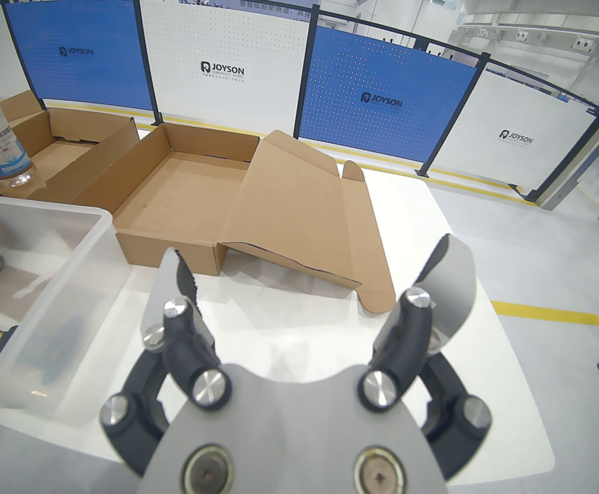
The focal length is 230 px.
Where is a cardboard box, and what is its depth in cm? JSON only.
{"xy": [188, 189], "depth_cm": 42.7}
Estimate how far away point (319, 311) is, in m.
0.304
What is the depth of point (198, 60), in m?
1.952
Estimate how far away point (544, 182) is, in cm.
233.5
